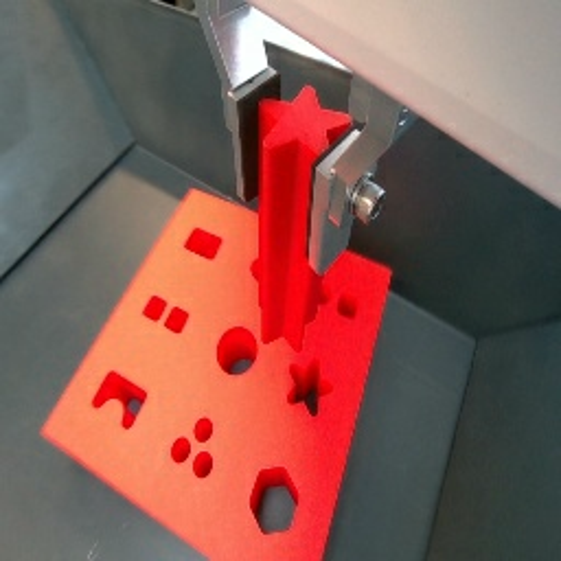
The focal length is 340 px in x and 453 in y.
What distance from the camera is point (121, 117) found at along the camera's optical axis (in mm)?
498

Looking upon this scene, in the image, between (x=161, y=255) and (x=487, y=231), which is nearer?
(x=487, y=231)

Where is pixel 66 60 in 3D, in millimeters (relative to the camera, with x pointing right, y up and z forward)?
(-284, 227, 464)

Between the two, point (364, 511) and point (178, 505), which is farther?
point (364, 511)

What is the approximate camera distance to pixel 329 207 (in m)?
0.11

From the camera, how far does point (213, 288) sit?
329 mm

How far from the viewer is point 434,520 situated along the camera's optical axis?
280 millimetres

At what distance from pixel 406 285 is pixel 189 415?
243mm

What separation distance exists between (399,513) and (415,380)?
0.10 metres

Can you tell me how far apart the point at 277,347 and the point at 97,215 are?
0.30 m

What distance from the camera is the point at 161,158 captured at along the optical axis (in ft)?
1.61

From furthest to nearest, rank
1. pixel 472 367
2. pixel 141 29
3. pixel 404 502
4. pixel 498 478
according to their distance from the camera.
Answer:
1. pixel 141 29
2. pixel 472 367
3. pixel 404 502
4. pixel 498 478

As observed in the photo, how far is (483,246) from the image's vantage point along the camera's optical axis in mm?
301

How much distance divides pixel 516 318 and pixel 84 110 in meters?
0.55

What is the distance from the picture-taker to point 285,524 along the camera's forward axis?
0.923 ft

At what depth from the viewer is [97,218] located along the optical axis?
17.50 inches

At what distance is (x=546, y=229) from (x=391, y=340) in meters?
0.15

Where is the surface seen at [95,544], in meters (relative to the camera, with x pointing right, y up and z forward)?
(-0.149, -0.165, 0.282)

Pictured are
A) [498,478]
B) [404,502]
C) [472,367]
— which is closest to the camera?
[498,478]

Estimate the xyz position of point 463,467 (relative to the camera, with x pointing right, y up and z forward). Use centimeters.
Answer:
(15.8, -11.7, 28.2)

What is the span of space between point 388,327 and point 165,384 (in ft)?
0.74

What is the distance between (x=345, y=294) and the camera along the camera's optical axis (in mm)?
322

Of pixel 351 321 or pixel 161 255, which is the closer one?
pixel 351 321
